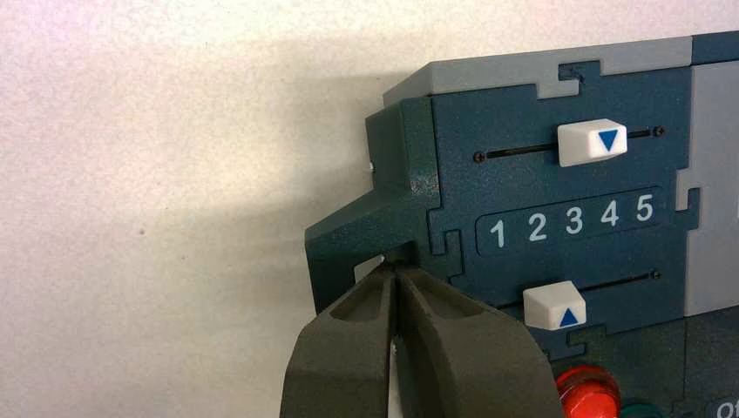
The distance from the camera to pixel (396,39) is 20.3 centimeters.
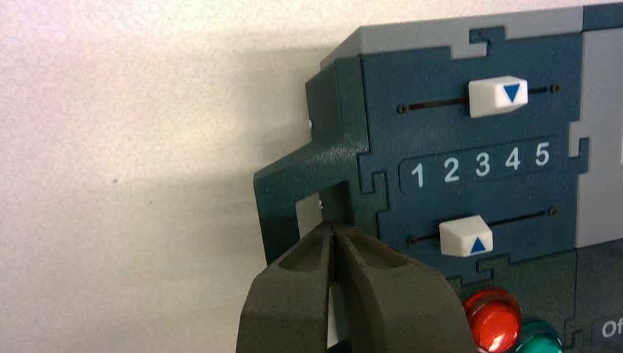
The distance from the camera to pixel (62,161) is 19.0 centimeters.
